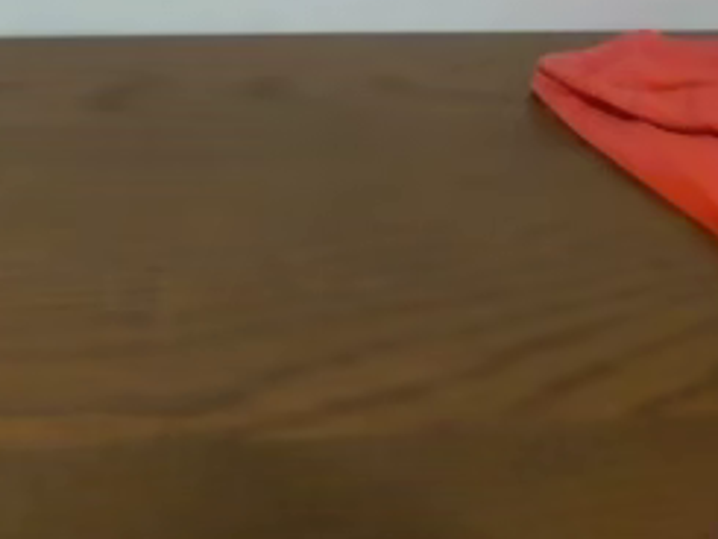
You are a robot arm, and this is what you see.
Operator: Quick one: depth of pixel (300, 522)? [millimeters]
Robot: About 302 mm.
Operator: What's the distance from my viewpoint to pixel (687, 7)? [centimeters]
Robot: About 62.8 cm.
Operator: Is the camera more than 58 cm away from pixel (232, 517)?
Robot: Nope.
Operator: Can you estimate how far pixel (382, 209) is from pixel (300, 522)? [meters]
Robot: About 0.180 m.
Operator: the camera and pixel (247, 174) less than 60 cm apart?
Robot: Yep.
